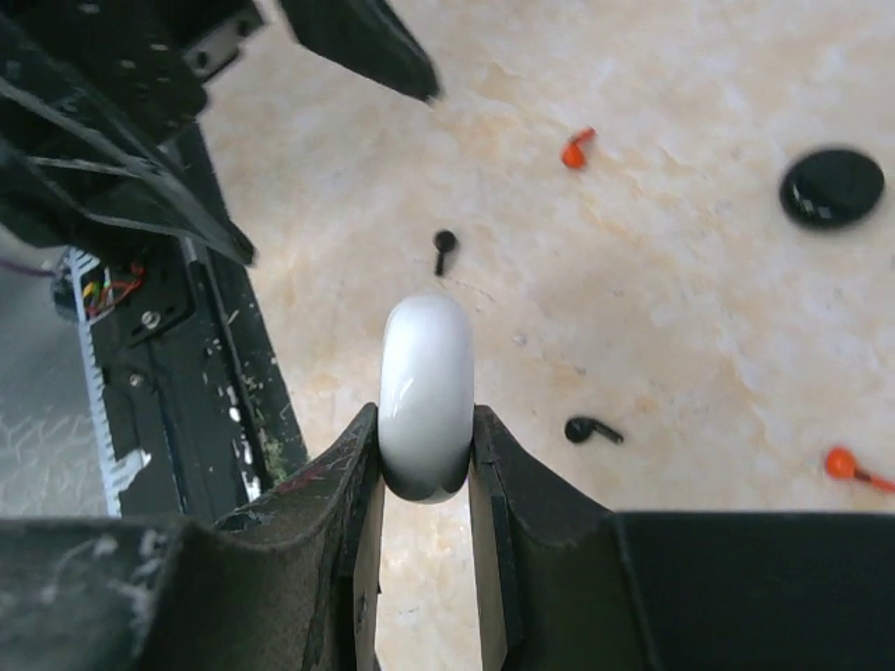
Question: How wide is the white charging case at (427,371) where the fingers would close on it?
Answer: roughly 2 cm

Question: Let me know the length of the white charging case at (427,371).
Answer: close to 5 cm

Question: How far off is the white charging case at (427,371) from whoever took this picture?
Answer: It's roughly 11 cm from the lens.

